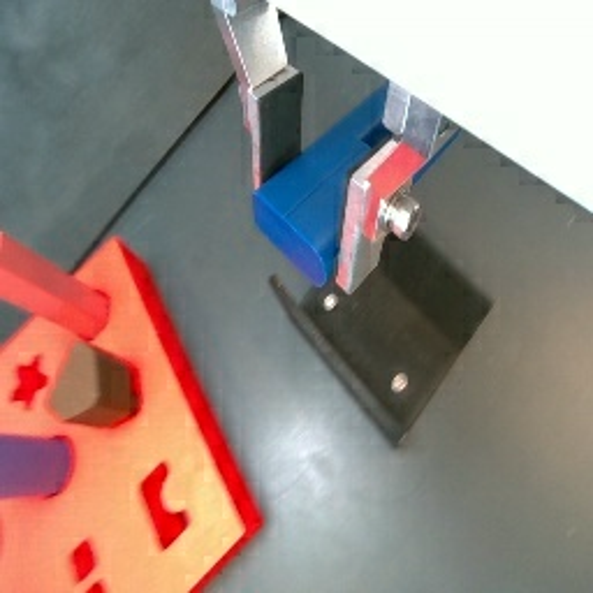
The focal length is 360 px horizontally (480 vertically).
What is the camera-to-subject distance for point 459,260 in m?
0.310

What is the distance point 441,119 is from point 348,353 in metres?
0.219

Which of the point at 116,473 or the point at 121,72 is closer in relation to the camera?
the point at 116,473

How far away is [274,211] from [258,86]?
3.5cm

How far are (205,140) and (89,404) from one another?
0.251m

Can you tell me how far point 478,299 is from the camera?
0.864 ft

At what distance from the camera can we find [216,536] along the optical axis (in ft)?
0.818

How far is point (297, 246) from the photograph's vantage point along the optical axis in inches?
5.69

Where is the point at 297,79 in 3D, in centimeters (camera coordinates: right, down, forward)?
(0.3, -6.3, 13.9)

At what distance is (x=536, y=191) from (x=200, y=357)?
1.044ft

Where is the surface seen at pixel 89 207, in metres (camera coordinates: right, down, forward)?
(-0.215, -0.074, 0.386)

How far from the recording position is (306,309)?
0.322 meters

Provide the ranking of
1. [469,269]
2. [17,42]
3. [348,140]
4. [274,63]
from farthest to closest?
[17,42]
[469,269]
[348,140]
[274,63]

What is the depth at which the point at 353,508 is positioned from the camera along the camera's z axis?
0.920 feet

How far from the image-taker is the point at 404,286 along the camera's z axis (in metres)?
0.304

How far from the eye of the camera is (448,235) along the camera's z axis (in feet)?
1.041

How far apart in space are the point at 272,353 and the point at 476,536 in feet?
0.617

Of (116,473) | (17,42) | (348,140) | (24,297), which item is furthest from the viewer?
(17,42)

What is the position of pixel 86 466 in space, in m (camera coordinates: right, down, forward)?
(-0.160, 0.099, 0.284)

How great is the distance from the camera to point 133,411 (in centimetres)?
28.3

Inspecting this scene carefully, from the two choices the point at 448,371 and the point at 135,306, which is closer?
the point at 448,371

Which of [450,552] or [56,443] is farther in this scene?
[56,443]

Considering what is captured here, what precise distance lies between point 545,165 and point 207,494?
25.2 cm
